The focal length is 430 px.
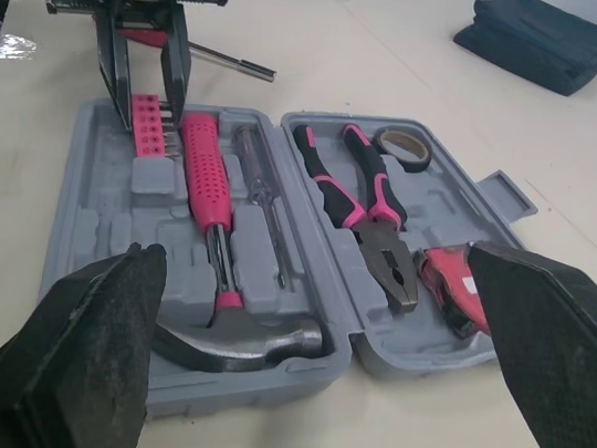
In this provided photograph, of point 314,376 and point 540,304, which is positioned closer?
point 540,304

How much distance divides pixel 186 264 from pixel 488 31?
531mm

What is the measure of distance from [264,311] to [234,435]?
0.05 meters

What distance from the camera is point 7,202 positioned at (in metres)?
0.22

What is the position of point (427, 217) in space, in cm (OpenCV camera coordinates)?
(7.8, -0.4, 26.8)

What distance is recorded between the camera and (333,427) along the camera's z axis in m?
0.17

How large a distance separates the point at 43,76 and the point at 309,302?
0.856ft

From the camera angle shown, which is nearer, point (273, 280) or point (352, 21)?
point (273, 280)

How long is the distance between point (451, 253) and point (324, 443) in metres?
0.12

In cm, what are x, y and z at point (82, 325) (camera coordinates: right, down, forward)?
(-3.1, 1.4, 6.1)

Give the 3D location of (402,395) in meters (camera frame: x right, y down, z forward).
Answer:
(0.045, 0.074, 0.190)

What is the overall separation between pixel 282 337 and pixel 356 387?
0.128 ft

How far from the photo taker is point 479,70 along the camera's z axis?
536 millimetres

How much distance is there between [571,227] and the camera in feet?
1.05

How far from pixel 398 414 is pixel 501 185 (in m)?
0.17

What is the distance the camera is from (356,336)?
191 mm

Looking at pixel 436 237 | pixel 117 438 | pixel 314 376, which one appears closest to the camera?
pixel 117 438

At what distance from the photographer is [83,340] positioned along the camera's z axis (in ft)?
0.20

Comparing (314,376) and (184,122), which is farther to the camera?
(184,122)

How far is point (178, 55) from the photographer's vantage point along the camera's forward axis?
265 mm

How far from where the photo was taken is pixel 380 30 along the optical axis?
0.56m

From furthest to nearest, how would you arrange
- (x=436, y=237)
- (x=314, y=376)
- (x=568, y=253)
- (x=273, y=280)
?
1. (x=568, y=253)
2. (x=436, y=237)
3. (x=273, y=280)
4. (x=314, y=376)

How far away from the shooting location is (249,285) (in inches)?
7.76
